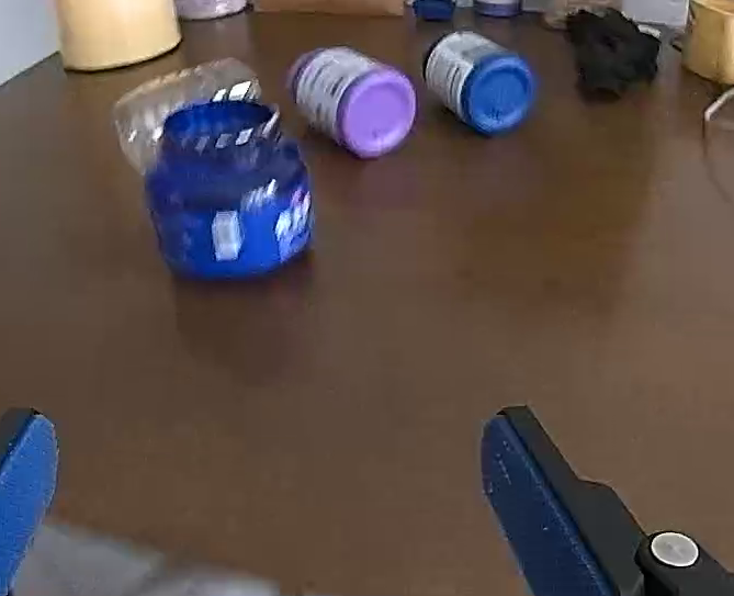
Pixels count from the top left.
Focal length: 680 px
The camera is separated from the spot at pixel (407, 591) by 219 mm.
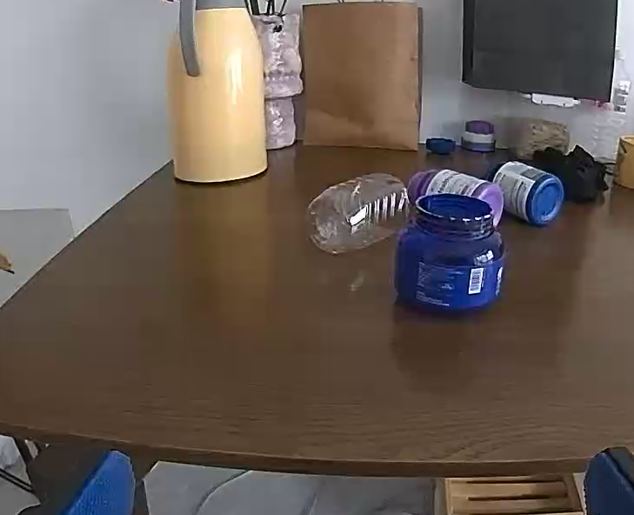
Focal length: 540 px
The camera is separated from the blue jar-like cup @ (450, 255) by 390 mm.
